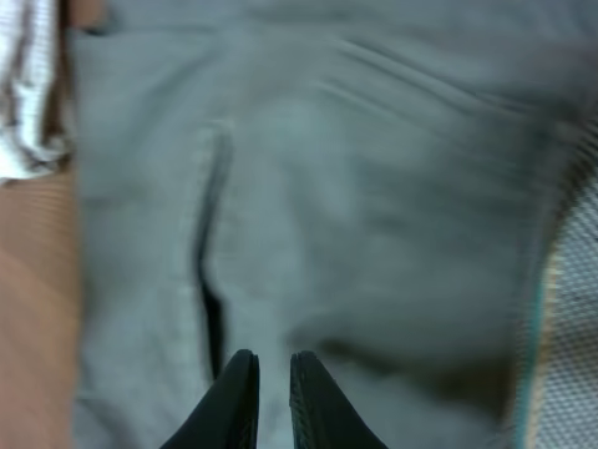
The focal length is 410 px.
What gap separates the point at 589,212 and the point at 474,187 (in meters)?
0.029

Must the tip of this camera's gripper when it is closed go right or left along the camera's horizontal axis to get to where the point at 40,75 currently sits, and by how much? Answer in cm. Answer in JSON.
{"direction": "left", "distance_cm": 19.6}

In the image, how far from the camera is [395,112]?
0.132 metres

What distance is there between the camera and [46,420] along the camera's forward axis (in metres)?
0.401

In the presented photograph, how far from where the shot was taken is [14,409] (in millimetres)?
482

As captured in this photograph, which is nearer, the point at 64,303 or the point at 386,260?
the point at 386,260

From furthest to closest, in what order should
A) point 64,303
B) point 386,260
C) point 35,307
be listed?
1. point 35,307
2. point 64,303
3. point 386,260

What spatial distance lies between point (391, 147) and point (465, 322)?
58 millimetres

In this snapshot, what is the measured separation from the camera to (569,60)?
104mm

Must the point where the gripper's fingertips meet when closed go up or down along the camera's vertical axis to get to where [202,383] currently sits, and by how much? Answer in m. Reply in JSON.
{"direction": "down", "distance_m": 0.043}

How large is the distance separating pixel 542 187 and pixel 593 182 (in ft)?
0.037

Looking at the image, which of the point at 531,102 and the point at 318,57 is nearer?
the point at 531,102

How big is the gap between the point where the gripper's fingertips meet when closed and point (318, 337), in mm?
61

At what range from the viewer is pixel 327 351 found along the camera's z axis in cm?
15.1

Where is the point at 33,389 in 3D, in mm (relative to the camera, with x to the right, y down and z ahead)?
(-295, 183, 427)

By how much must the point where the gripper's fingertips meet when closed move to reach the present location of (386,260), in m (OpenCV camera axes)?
(0.035, -0.023, 0.042)

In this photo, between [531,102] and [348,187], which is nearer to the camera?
[531,102]

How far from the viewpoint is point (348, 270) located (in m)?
0.145

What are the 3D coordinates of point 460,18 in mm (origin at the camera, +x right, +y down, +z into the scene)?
(48, -61, 122)

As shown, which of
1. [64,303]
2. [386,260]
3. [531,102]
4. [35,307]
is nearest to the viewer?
[531,102]

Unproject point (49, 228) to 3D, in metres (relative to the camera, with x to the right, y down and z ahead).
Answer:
(-0.239, 0.004, 0.370)

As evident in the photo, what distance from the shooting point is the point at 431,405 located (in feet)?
0.430

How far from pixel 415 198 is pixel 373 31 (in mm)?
58

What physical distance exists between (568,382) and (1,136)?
378 millimetres

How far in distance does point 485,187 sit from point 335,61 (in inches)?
2.63

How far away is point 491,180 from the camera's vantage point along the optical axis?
0.387 ft

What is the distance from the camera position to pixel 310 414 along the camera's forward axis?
0.066 m
